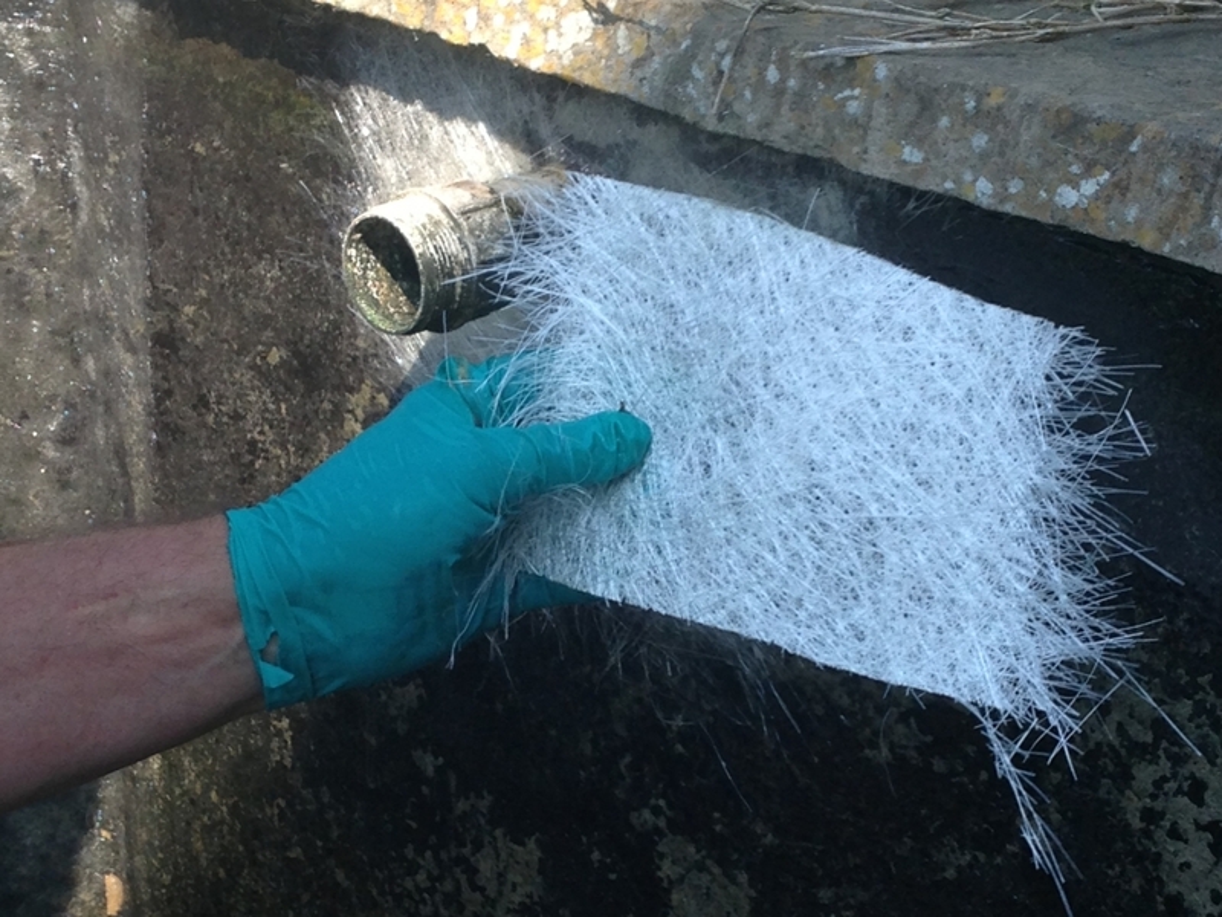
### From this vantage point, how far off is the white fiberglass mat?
66.1cm

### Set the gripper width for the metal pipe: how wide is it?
6.0cm

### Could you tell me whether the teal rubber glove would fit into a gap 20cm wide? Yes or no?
yes

